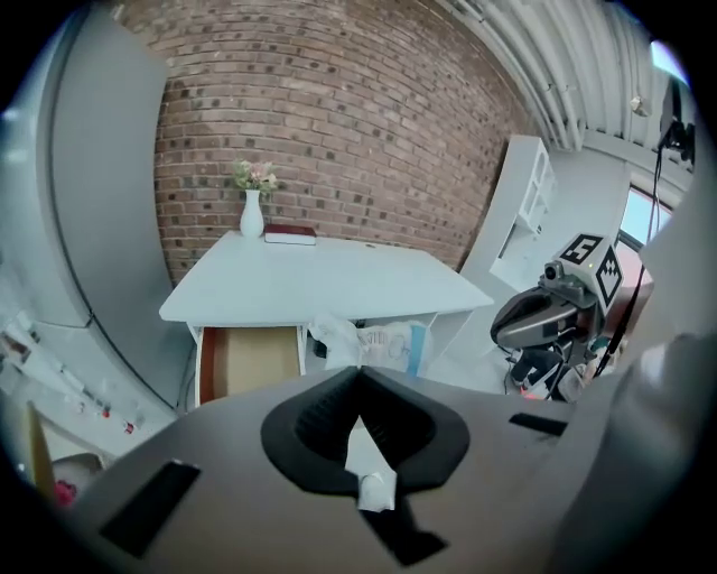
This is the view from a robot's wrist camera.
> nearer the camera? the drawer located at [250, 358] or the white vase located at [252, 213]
The drawer.
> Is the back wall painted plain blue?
No, it's brick.
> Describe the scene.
A gripper faces a white desk against a brick wall, with a vase of flowers and a dark red book on top. One of the desk's drawers is open, and a clear plastic bag hangs beside it. On the right are another gripper-like device with black-and-white markers, a white shelf unit and a window.
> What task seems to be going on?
The gripper seems to be working around a white desk with an open drawer, perhaps to put something in it or take something out.
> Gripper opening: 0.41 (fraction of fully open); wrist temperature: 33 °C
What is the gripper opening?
The gripper opening is 0.41 of fully open.
